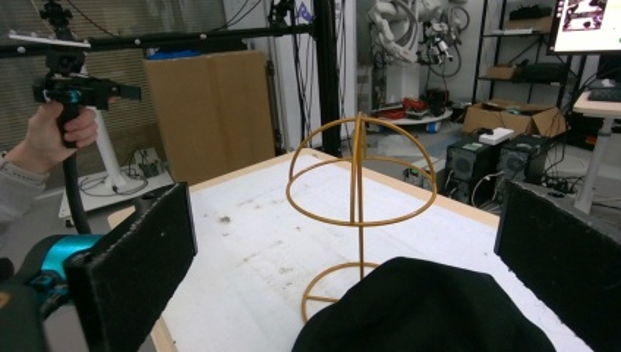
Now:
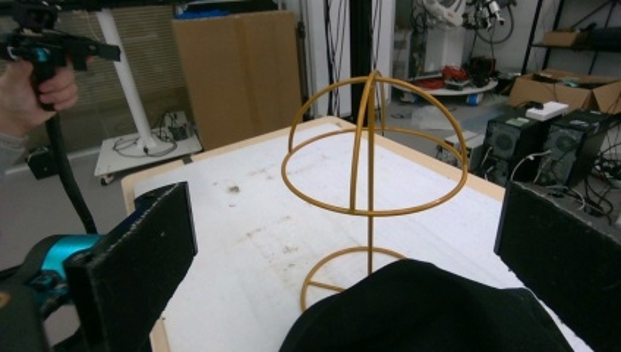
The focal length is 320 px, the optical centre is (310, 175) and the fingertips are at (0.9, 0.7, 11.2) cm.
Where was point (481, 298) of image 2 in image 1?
[461, 280]
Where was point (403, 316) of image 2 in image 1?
[402, 299]
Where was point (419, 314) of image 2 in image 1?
[415, 296]
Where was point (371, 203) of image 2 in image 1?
[362, 218]
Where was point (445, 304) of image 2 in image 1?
[434, 286]
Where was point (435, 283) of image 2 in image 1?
[425, 271]
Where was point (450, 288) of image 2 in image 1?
[437, 274]
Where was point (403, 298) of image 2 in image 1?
[401, 286]
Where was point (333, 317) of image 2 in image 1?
[344, 309]
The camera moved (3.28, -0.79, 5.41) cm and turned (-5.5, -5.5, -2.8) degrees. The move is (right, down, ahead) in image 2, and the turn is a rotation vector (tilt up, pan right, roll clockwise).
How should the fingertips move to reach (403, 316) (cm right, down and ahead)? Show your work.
Match in image 1: (402, 299)
Lens distortion: small
With the camera's turn undone = (402, 299) rotated by (5.5, 5.5, 2.8) degrees = (427, 273)
Shift in y = 273 − 316 = -43 px
Pixels from centre = 273 − 175 = 98 px
Depth = (focal length × move down − pixels from centre × move ahead) / shift = (320 × (-0.79) − 98 × 5.41) / (-43) = (-252.8 − 530.18) / (-43) = -782.98 / (-43) = 18.2 cm
Right of the camera = (x − centre x) × depth / focal length = (403 − 310) × 18.2 / 320 = 5.3 cm
Down from the camera = (y − centre y) × depth / focal length = (316 − 175) × 18.2 / 320 = 8.0 cm
Offset = (right, down, depth) − fingertips = (5.3, 8.0, 18.2) − (0.9, 0.7, 11.2) = (4.4, 7.3, 7.0) cm
If I closed now, would that point be between the fingertips? no
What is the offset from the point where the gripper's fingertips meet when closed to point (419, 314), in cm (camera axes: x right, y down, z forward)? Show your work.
Match in image 1: (415, 296)
Lens distortion: small
With the camera's turn undone = (415, 296) rotated by (5.5, 5.5, 2.8) degrees = (441, 271)
Shift in y = 271 − 314 = -43 px
Pixels from centre = 271 − 175 = 96 px
Depth = (focal length × move down − pixels from centre × move ahead) / shift = (320 × (-0.79) − 96 × 5.41) / (-43) = (-252.8 − 519.36) / (-43) = -772.16 / (-43) = 18.0 cm
Right of the camera = (x − centre x) × depth / focal length = (419 − 310) × 18.0 / 320 = 6.1 cm
Down from the camera = (y − centre y) × depth / focal length = (314 − 175) × 18.0 / 320 = 7.8 cm
Offset = (right, down, depth) − fingertips = (6.1, 7.8, 18.0) − (0.9, 0.7, 11.2) = (5.2, 7.1, 6.8) cm
If I closed now, would that point be between the fingertips? no
